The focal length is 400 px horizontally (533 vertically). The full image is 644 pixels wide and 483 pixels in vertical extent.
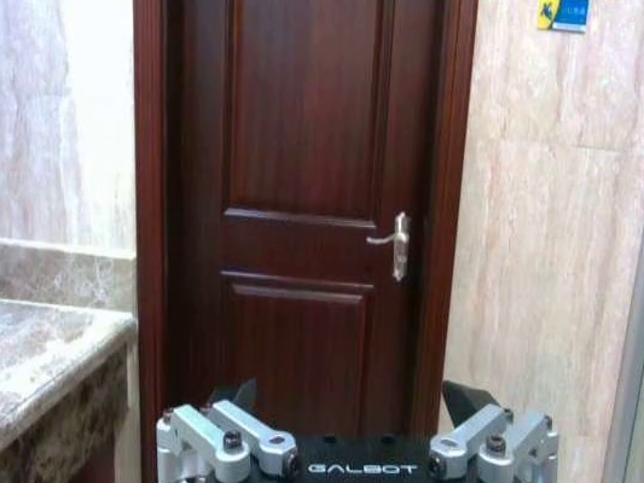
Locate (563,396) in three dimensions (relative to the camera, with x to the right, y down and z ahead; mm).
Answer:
(654, 316, 1031)

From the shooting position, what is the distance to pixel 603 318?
1013 millimetres

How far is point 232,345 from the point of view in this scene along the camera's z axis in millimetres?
1128

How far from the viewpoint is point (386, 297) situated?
110.6 centimetres

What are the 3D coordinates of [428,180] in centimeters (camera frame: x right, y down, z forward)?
(27.6, -11.9, 101.9)

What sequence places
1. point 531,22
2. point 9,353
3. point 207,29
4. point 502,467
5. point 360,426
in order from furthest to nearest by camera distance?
point 360,426 > point 207,29 > point 531,22 > point 9,353 > point 502,467

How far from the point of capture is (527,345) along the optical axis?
1020 millimetres

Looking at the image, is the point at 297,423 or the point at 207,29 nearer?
the point at 207,29

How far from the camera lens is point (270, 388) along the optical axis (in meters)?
1.141

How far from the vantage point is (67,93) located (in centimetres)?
98.8

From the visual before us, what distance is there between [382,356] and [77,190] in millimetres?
875

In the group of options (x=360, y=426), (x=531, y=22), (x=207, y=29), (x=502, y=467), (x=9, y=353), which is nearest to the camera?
(x=502, y=467)

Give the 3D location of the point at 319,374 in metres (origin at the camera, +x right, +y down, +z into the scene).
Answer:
(-0.008, 0.292, 1.133)

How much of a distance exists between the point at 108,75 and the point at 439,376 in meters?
1.010

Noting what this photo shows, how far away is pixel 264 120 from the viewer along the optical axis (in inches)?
42.35

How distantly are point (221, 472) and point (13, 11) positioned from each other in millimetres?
1214

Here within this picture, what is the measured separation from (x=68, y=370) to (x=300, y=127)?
68.1 cm

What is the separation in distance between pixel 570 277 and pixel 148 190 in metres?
1.097

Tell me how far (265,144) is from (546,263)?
78.3 centimetres

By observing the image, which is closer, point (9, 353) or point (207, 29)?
point (9, 353)

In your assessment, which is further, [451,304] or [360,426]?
[360,426]

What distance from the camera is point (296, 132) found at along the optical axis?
1076 millimetres

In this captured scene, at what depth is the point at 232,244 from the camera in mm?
1101
